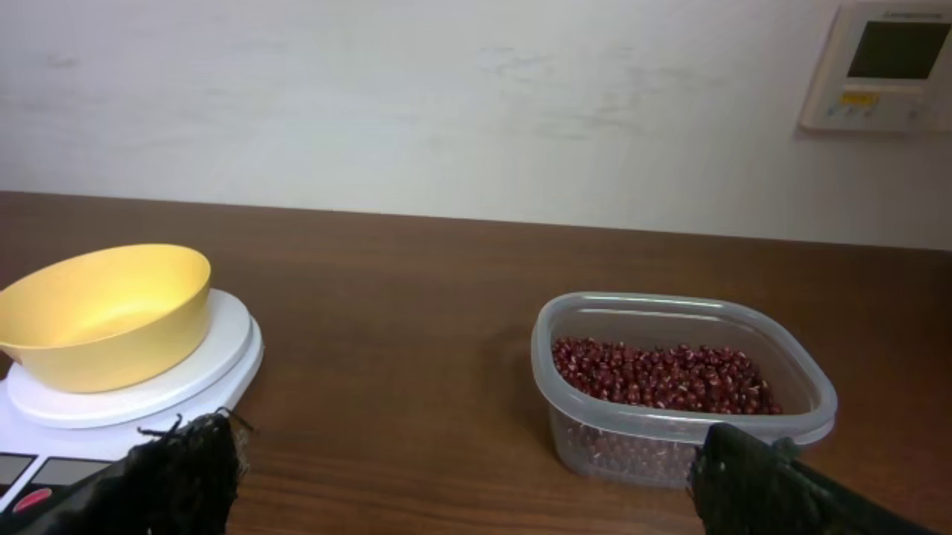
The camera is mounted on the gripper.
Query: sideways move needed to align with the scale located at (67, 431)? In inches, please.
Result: left by 9.2
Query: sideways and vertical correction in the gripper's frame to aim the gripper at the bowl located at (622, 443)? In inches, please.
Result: right by 3.1, down by 4.8
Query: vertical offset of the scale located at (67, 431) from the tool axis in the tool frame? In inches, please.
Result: down by 5.1
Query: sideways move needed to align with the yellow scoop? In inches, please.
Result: left by 10.3
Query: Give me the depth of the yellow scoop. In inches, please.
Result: 13.4
